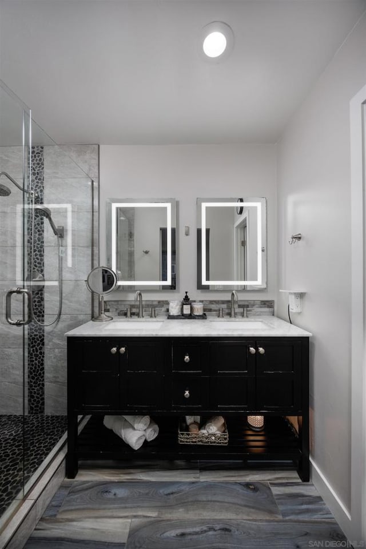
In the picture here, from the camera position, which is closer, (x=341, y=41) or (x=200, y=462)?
(x=341, y=41)

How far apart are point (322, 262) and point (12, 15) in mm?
1964

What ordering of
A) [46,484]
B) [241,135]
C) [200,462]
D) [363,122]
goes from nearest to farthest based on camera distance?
1. [363,122]
2. [46,484]
3. [200,462]
4. [241,135]

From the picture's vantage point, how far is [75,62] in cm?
135

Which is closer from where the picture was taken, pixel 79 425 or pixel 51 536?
pixel 51 536

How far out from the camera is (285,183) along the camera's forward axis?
2016 millimetres

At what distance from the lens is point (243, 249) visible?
7.16 feet

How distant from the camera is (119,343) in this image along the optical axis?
1576 millimetres

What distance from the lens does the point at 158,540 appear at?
1219 mm

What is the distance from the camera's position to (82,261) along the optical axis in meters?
2.10

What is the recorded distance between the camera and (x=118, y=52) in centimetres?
129

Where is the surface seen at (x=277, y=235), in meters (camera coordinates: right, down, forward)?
(0.84, -0.34, 2.20)

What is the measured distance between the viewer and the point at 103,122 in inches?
74.2

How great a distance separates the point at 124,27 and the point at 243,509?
8.35ft

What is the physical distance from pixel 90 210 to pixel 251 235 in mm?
1435

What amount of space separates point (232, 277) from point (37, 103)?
1.92m

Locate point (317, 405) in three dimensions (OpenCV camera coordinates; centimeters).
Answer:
(83, 81, 153)

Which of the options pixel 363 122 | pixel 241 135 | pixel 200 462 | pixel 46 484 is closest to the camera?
pixel 363 122

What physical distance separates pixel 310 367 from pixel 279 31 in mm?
1851

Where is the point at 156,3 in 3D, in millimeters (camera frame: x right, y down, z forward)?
(-113, -1171, 1070)

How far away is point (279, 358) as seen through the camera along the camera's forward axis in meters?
1.55

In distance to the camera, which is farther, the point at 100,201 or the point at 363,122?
the point at 100,201

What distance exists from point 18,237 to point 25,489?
131 cm
